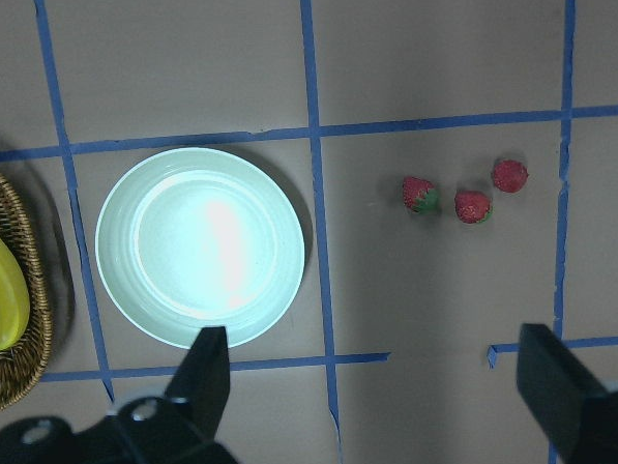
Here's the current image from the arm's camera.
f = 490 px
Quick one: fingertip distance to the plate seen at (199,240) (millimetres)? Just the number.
351

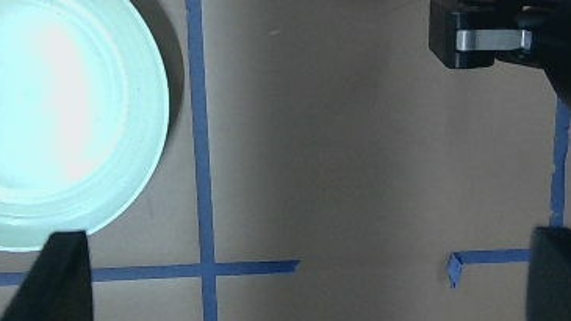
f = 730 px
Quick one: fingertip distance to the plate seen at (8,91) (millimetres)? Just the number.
355

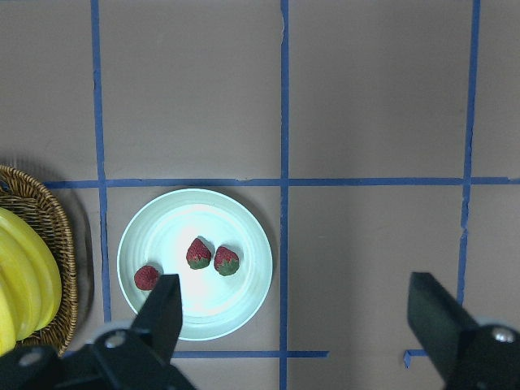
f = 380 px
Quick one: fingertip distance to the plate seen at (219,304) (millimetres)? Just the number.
376

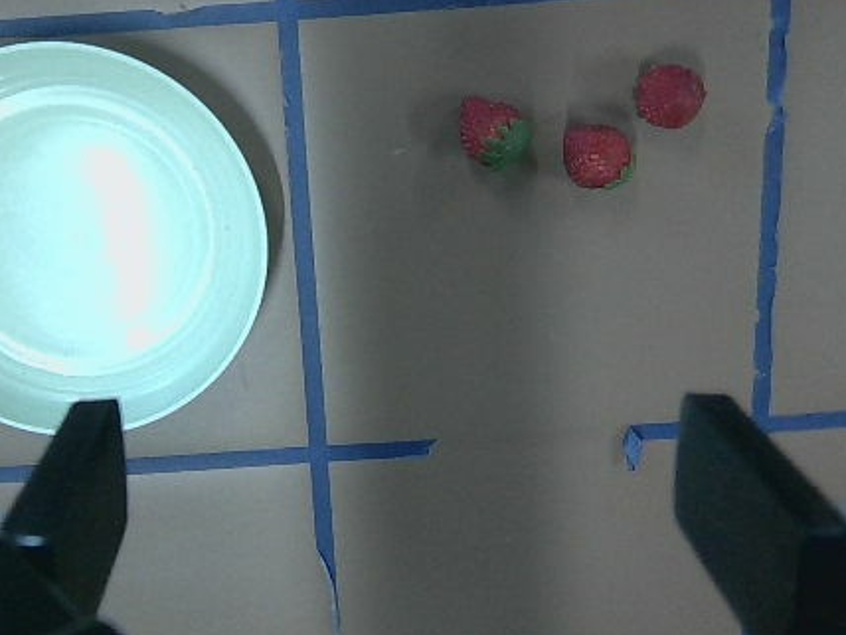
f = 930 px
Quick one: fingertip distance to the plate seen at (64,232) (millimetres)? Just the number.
345

